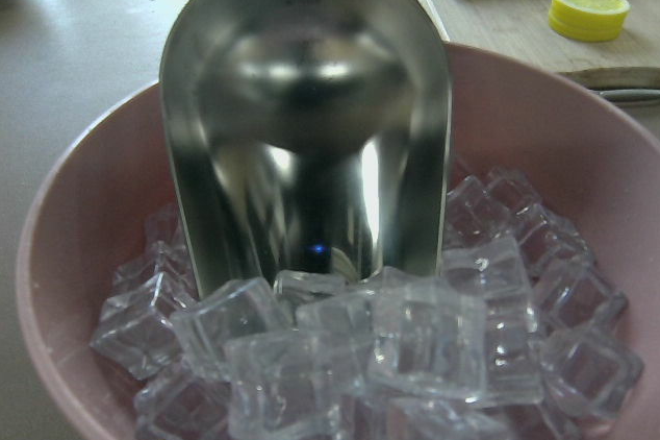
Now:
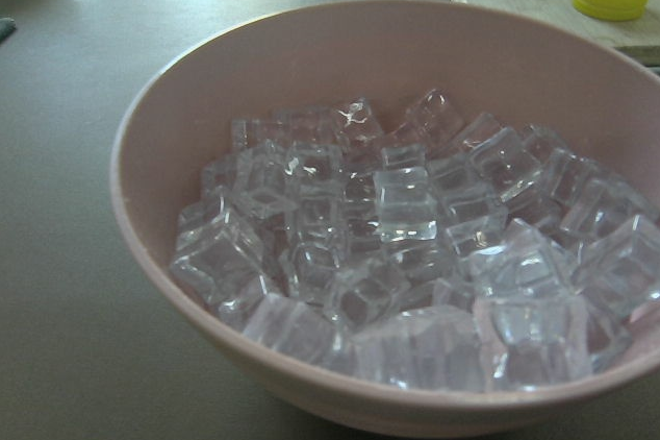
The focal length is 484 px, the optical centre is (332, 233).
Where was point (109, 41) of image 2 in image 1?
[77, 66]
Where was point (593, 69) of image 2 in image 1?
[555, 103]
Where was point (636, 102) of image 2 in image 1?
[599, 139]
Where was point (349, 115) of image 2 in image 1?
moved
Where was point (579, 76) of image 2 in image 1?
[541, 110]
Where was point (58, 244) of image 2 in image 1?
[5, 286]
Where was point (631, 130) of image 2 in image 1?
[595, 168]
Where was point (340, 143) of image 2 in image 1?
moved
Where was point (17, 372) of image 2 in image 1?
out of view
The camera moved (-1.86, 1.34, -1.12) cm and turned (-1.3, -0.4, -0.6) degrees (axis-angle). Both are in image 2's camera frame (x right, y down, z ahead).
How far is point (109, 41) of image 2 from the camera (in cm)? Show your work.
Match in image 1: (77, 66)
Lens distortion: small
Corrected for the turn = (77, 66) rotated by (1.3, 0.4, 0.6) degrees = (81, 52)
Disparity in x = 81 - 109 = -28 px
Pixels from centre = 81 - 332 = -251 px
Depth = (focal length * move right - pixels from centre * move ahead) / disparity = (484 * (-1.86) - (-251) * (-1.12)) / (-28) = (-900.24 - 281.12) / (-28) = -1181.36 / (-28) = 42.2 cm
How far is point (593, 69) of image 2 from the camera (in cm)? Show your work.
Match in image 1: (555, 103)
Lens distortion: small
Corrected for the turn = (555, 103) rotated by (1.3, 0.4, 0.6) degrees = (562, 93)
Disparity in x = 562 - 593 = -31 px
Pixels from centre = 562 - 332 = 230 px
Depth = (focal length * move right - pixels from centre * move ahead) / disparity = (484 * (-1.86) - 230 * (-1.12)) / (-31) = (-900.24 - (-257.6)) / (-31) = -642.64 / (-31) = 20.7 cm
